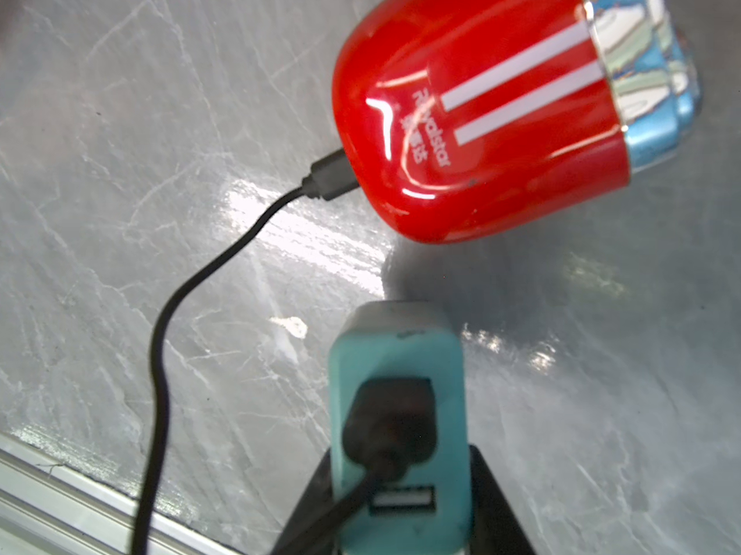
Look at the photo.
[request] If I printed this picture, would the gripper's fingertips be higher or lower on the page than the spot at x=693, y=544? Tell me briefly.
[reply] In the picture, the gripper's fingertips appear higher than the spot at x=693, y=544.
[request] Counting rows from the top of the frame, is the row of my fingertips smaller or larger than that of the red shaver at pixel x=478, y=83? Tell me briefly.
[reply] The row number is larger for the fingertips.
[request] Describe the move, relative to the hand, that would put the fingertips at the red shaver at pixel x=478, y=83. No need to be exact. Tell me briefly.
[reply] It's 1 in right, 3 in up and 1 in forward.
